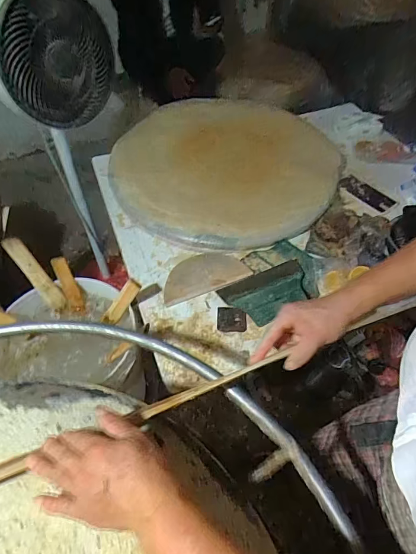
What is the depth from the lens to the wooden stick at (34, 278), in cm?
77.8
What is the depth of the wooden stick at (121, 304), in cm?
76.2
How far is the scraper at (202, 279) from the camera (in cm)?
83.1
